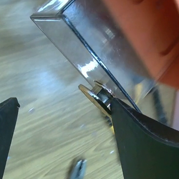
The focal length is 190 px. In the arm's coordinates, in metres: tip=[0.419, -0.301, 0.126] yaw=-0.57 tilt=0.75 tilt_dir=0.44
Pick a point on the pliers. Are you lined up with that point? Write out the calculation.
Pliers: pixel (77, 174)
Where the gripper would land if it went straight down: (29, 73)
Offset right in the image ≈ 0.067 m
Offset up in the image ≈ -0.175 m
Image right, in the arm's axes = (cos(yaw), sin(yaw)) = (cos(-0.57), sin(-0.57)) = (0.842, -0.540)
Image up, in the arm's axes = (-sin(yaw), cos(yaw)) = (0.540, 0.842)
Move = offset right · image right + offset up · image up = 0.067 · (0.842, -0.540) + (-0.175) · (0.540, 0.842) = (-0.038, -0.184) m
Goal = tip + move = (0.419, -0.301) + (-0.038, -0.184) = (0.381, -0.485) m
Distance to move = √((-0.038)² + (-0.184)²) = 0.188 m
Lined up (within 0.02 m)? 0.188 ≥ 0.02, so no
